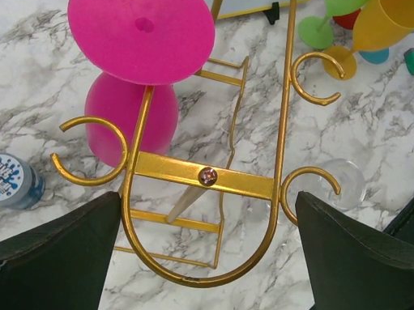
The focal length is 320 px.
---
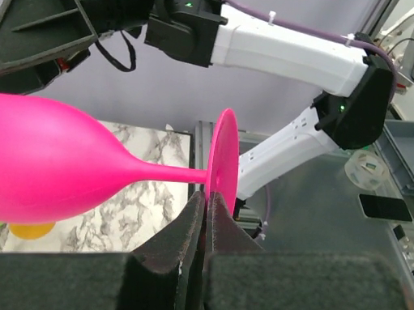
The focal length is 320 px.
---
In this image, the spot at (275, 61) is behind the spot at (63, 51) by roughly 119 millimeters.
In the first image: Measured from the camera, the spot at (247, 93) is 560 millimeters away.
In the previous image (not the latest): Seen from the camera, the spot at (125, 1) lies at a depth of 170 millimeters.
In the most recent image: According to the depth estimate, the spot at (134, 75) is 764 millimeters from the camera.
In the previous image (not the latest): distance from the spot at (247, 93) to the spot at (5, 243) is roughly 505 millimeters
